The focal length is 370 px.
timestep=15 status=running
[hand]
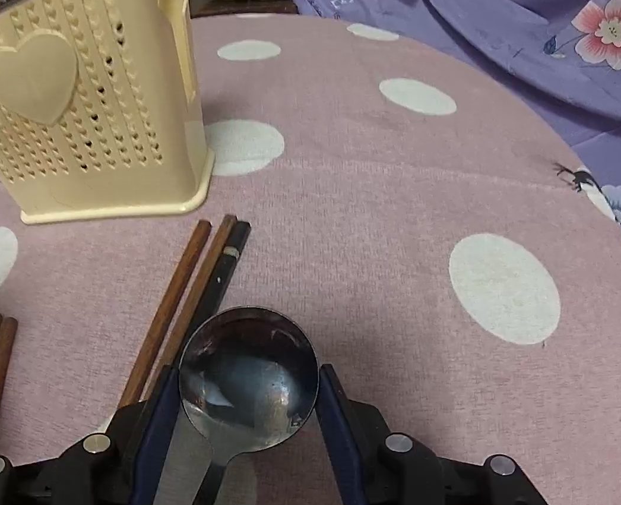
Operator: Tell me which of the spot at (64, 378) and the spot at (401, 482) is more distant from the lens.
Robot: Between the spot at (64, 378) and the spot at (401, 482), the one lying at greater depth is the spot at (64, 378).
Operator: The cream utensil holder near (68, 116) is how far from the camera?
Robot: Relative to the camera, the cream utensil holder near (68, 116) sits at a depth of 136 mm.
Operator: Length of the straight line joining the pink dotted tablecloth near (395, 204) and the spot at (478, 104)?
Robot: The real-world distance between the pink dotted tablecloth near (395, 204) and the spot at (478, 104) is approximately 192 mm.
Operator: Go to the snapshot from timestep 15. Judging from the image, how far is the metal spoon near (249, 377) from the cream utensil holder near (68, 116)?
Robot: The distance of the metal spoon near (249, 377) from the cream utensil holder near (68, 116) is about 144 mm.
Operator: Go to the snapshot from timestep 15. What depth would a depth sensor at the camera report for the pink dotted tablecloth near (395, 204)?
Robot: The pink dotted tablecloth near (395, 204) has a depth from the camera of 205 mm.
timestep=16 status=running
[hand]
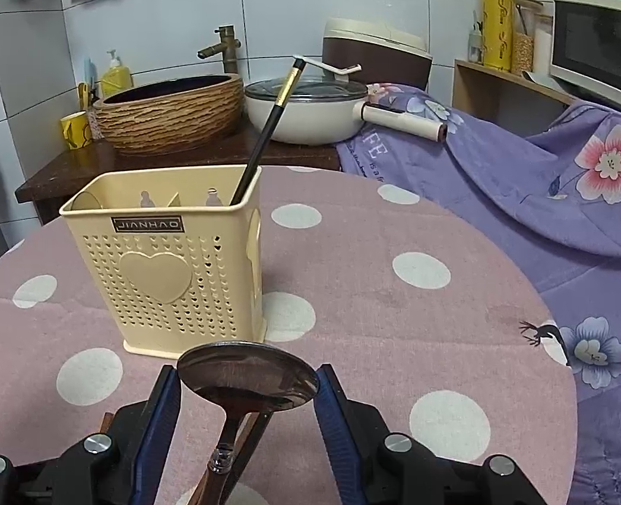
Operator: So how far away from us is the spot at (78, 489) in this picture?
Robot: From the viewpoint of this photo, the spot at (78, 489) is 50 mm away.
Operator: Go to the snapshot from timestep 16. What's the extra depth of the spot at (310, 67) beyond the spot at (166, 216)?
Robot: Measured from the camera, the spot at (310, 67) sits behind the spot at (166, 216) by 835 mm.
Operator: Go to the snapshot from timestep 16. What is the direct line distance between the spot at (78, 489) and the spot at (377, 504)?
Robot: A string stretched from the spot at (78, 489) to the spot at (377, 504) would measure 62 mm.
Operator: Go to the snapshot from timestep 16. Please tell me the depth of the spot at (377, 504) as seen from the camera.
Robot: The spot at (377, 504) appears at a camera distance of 63 mm.
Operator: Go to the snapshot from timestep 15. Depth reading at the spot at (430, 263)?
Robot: The camera sees the spot at (430, 263) at a depth of 180 mm.
